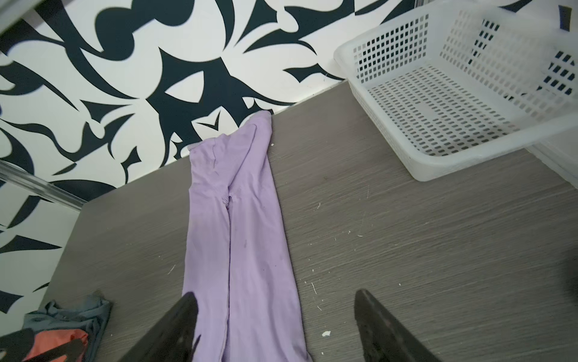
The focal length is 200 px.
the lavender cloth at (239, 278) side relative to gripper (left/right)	left
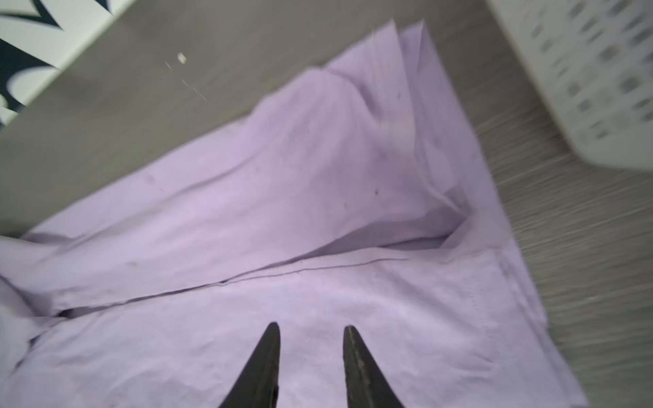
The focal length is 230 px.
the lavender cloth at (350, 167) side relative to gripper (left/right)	right
